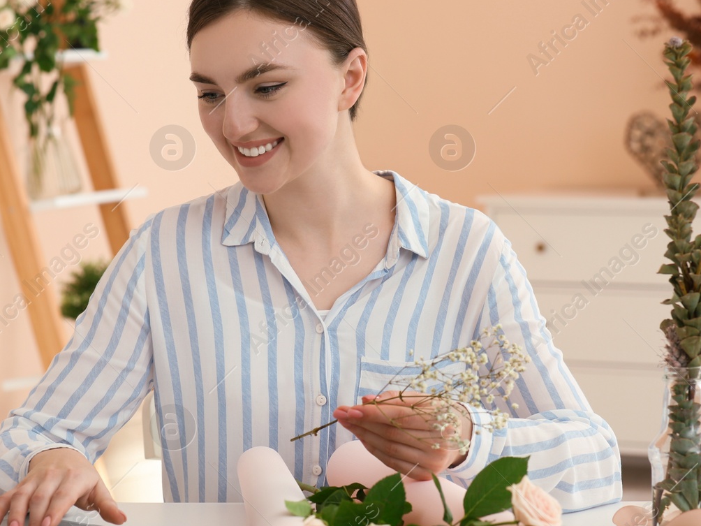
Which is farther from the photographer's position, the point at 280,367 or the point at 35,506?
the point at 280,367

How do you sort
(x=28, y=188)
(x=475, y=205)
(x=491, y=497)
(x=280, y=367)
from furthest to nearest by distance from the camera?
1. (x=475, y=205)
2. (x=28, y=188)
3. (x=280, y=367)
4. (x=491, y=497)

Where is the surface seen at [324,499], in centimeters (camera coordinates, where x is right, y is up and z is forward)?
(-3, -24, 114)

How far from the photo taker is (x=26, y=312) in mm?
3814

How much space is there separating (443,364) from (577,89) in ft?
9.54

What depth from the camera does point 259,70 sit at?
1.51 meters

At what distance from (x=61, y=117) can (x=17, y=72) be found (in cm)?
21

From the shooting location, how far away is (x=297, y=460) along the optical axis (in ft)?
5.44

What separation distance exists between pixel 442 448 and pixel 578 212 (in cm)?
288

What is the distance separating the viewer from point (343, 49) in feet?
5.44

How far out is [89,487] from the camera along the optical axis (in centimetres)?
125

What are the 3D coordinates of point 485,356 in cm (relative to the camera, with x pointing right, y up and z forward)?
(13, -9, 113)

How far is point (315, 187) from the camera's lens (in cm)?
171

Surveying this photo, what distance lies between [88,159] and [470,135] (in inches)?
61.0

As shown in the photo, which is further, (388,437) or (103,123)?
(103,123)

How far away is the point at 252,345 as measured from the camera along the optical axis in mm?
1674

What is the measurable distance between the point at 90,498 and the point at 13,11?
2.45 meters

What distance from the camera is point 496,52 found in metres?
4.45

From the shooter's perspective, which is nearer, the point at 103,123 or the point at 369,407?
the point at 369,407

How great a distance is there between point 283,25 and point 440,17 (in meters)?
3.07

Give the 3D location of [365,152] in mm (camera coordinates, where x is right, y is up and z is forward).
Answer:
(62, 460, 4731)

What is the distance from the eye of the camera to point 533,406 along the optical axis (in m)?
1.59

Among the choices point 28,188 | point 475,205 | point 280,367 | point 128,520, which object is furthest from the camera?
point 475,205
